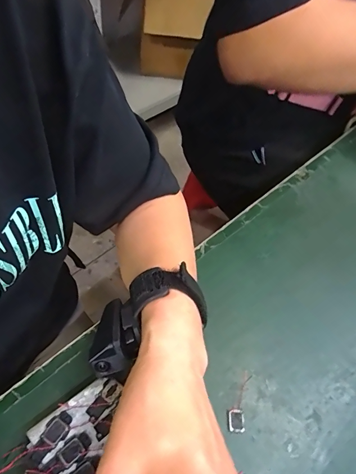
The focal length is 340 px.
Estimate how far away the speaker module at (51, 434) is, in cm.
24.8
